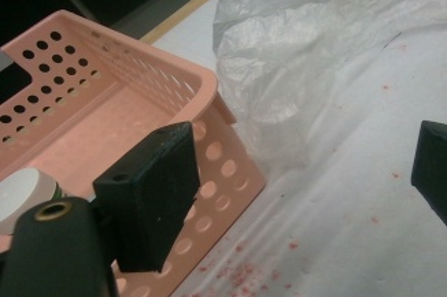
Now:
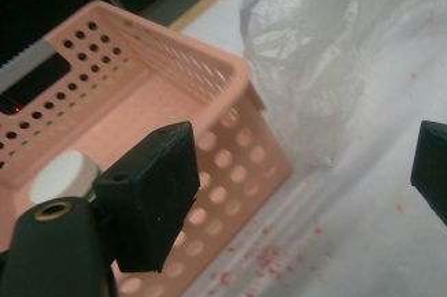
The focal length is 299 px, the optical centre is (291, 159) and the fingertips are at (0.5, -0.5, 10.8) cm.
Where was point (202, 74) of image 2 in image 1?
[171, 87]
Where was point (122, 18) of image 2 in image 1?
[89, 29]
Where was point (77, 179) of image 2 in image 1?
[32, 198]
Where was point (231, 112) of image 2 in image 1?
[201, 125]
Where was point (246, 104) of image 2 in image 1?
[215, 117]
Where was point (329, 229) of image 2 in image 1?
[304, 244]
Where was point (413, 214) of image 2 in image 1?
[388, 226]
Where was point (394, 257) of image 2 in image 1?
[370, 272]
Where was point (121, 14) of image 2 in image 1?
[87, 25]
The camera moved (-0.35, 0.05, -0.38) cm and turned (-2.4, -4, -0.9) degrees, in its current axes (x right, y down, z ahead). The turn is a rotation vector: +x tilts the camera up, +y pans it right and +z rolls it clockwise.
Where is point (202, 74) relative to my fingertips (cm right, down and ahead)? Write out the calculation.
In image 1: (171, 87)
Lens distortion: small
With the camera's turn undone = (171, 87) rotated by (2.4, 4, 0.9) degrees = (195, 74)
Parallax in x = 195 − 202 = -7 px, too small to triangulate
Depth ≈ 19.2 cm
Right of the camera = (x − centre x) × depth ÷ focal length = (202 − 291) × 19.2 ÷ 299 = -5.7 cm
Down from the camera = (y − centre y) × depth ÷ focal length = (74 − 159) × 19.2 ÷ 299 = -5.5 cm
Offset = (right, down, depth) − fingertips = (-5.7, -5.5, 19.2) − (0.5, -0.5, 10.8) = (-6.2, -5.0, 8.4) cm
Between the fingers? no
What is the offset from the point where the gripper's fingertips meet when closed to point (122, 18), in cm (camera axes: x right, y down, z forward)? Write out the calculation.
In image 1: (89, 29)
Lens distortion: small
With the camera's turn undone = (89, 29) rotated by (2.4, 4, 0.9) degrees = (117, 17)
Parallax in x = 117 − 122 = -5 px, too small to triangulate
Depth ≈ 25.2 cm
Right of the camera ≈ -14.4 cm
Down from the camera ≈ -12.1 cm
Offset = (right, down, depth) − fingertips = (-14.4, -12.1, 25.2) − (0.5, -0.5, 10.8) = (-14.9, -11.6, 14.4) cm
Between the fingers? no
